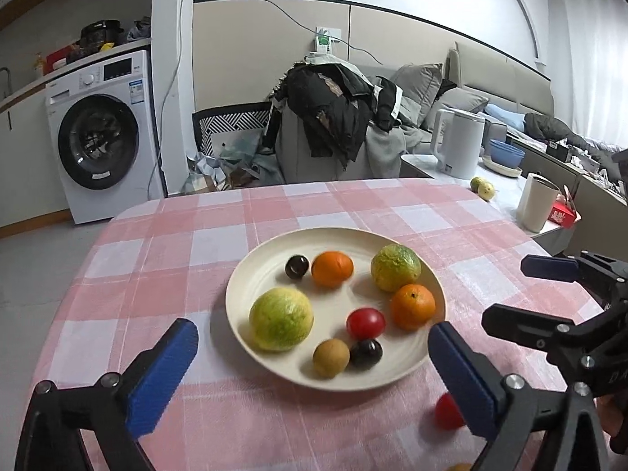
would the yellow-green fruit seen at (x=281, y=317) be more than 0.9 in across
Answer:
yes
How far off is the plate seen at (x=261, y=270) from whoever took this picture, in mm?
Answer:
The plate seen at (x=261, y=270) sits about 274 mm away.
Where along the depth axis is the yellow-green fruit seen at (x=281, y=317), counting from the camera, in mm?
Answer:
It's about 184 mm away.
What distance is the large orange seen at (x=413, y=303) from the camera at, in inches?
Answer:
Roughly 8.4 in.
